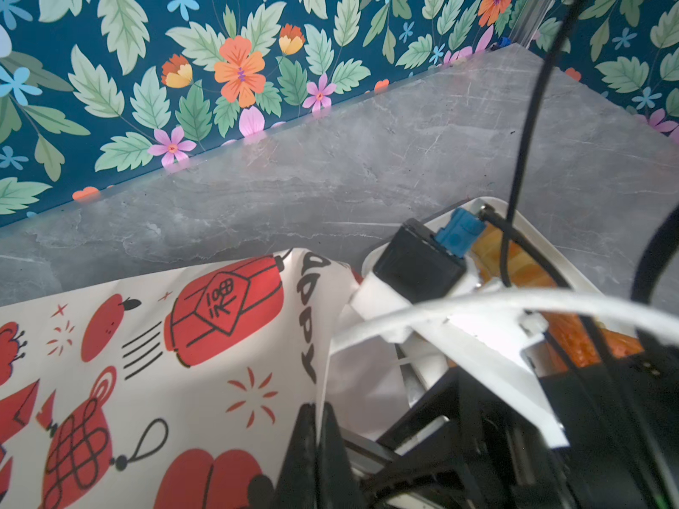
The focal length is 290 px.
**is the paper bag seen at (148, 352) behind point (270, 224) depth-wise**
No

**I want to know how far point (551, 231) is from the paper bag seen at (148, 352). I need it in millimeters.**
Estimated: 446mm.

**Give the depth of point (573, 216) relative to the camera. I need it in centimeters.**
Somewhere near 39.3cm.

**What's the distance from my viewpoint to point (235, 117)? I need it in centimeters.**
Depth: 42.1cm.

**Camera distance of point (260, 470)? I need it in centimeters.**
11.5cm, roughly.

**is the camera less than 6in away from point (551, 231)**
No

